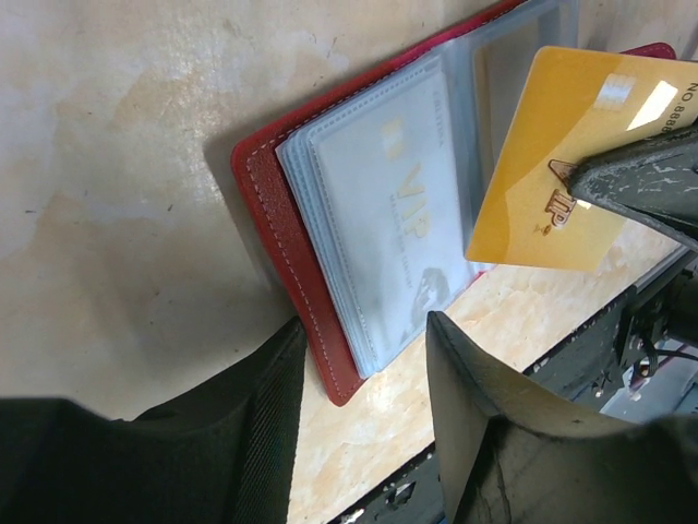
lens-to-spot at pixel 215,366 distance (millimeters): 138
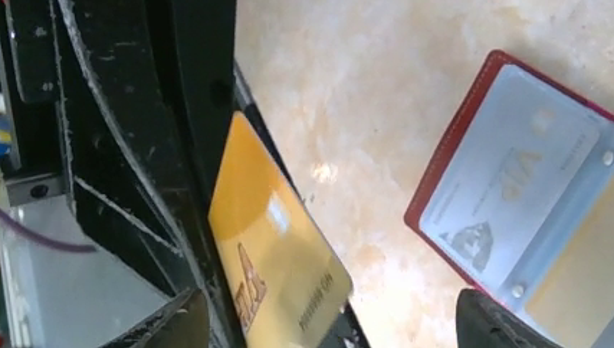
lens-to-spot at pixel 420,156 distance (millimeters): 343
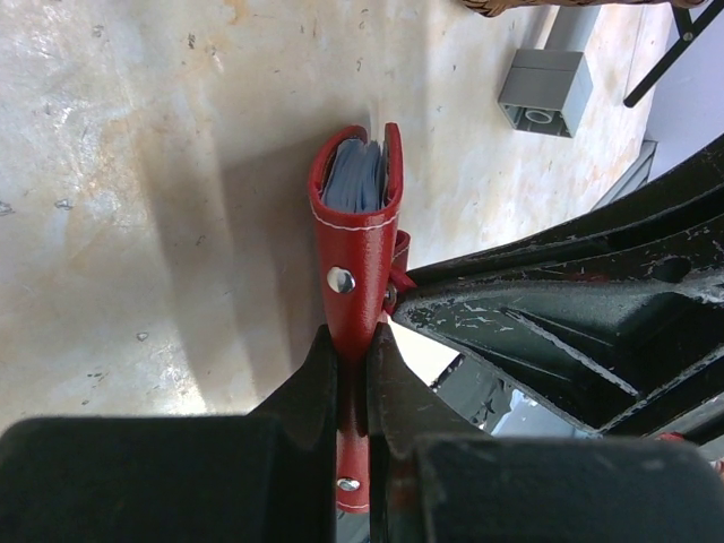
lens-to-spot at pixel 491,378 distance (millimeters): 354
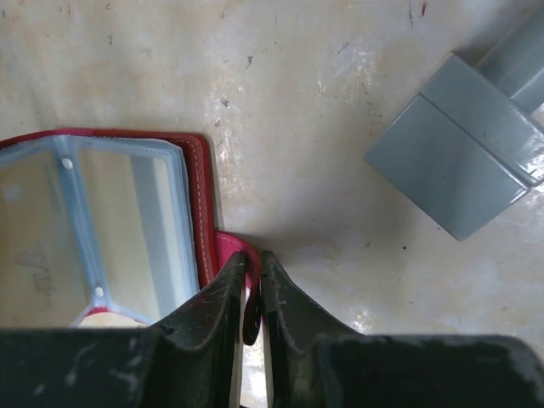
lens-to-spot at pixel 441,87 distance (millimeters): 77
